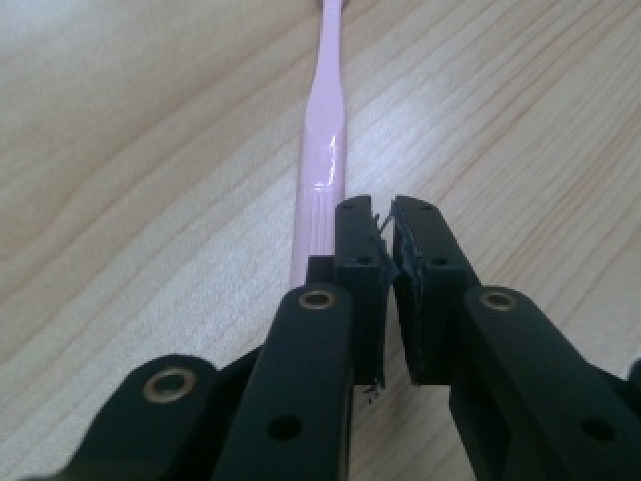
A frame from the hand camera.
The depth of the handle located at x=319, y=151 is 130 mm.
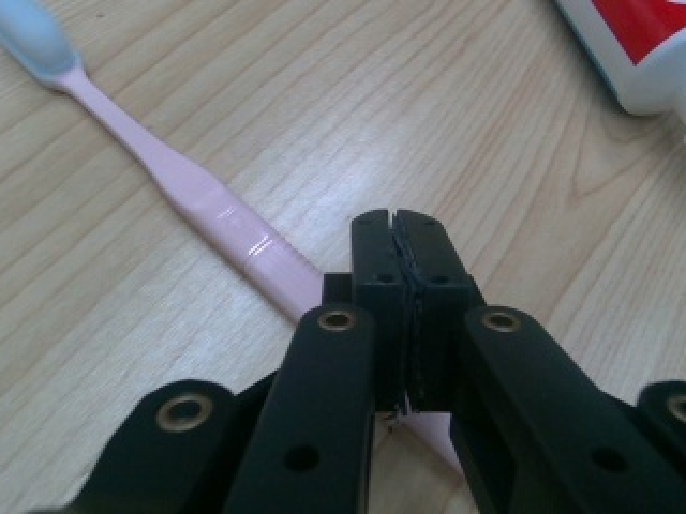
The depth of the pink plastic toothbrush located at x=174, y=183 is 122 mm.
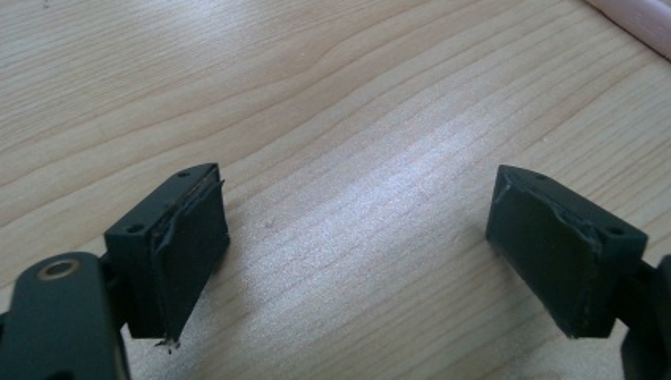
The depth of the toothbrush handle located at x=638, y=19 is 144 mm.
